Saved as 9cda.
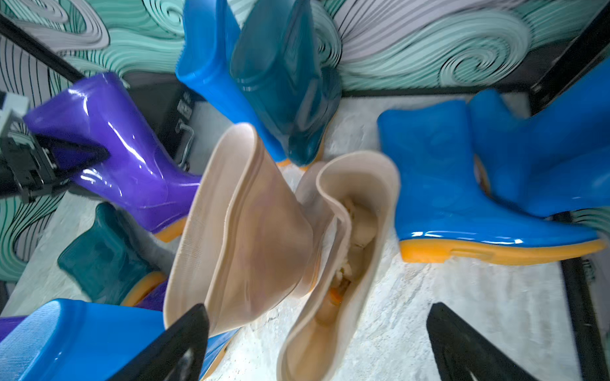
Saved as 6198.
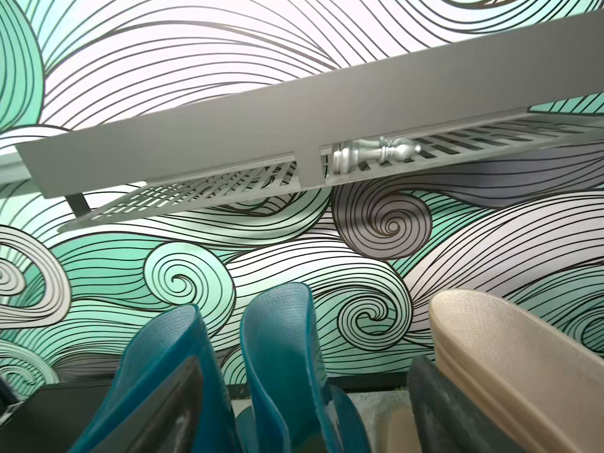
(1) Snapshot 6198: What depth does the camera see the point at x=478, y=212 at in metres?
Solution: Looking through the camera, the point at x=478, y=212 is about 0.333m away.
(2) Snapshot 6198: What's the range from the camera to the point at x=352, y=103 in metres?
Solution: By my estimate, the point at x=352, y=103 is 0.146m from the camera.
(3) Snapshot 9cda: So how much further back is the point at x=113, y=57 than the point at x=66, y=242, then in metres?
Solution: With the point at x=66, y=242 set to zero depth, the point at x=113, y=57 sits at 0.082m.
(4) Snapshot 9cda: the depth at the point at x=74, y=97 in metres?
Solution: The distance from the camera to the point at x=74, y=97 comes out to 0.363m.
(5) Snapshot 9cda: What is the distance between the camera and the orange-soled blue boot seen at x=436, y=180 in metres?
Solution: The distance between the lens and the orange-soled blue boot seen at x=436, y=180 is 0.360m.
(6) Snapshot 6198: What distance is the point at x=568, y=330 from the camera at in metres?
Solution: Along the camera's viewing axis, the point at x=568, y=330 is 0.377m out.
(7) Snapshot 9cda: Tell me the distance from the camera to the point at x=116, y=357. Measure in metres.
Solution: The distance between the lens and the point at x=116, y=357 is 0.208m.
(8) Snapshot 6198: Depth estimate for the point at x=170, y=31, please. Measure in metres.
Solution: From where the picture was taken, the point at x=170, y=31 is about 0.271m away.
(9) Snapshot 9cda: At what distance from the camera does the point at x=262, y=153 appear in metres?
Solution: The camera is separated from the point at x=262, y=153 by 0.195m.
